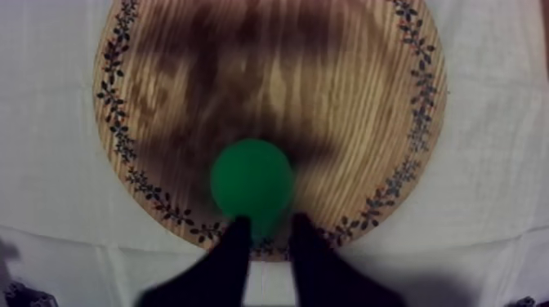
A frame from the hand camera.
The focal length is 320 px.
Query: Give the depth of pixel column 377, row 206 relative to the camera. No need to be exact.
Result: 264 millimetres.
Query: Let me check the distance from pixel column 468, row 167 to pixel column 387, row 198. No need to be exact.
Result: 92 millimetres.
Query: How much further from the camera does pixel column 517, row 227 appear to be than pixel column 138, row 106? No need to be exact.
Result: 38 millimetres.
Query: What's the distance to pixel column 26, row 87 from the camera position? No need to be exact.
Result: 248 millimetres.
Query: What's the depth of pixel column 190, row 258 in this frame? No need to be exact.
Result: 291 millimetres.
Query: Estimate depth: pixel column 387, row 198. No need to be exact.
Result: 262 millimetres.
Query: More than 200 millimetres between the camera and pixel column 468, row 167? Yes or no?
Result: Yes.
Query: Please give distance of pixel column 517, row 227 from pixel column 190, row 258. No need to be exact.
Result: 361 millimetres.
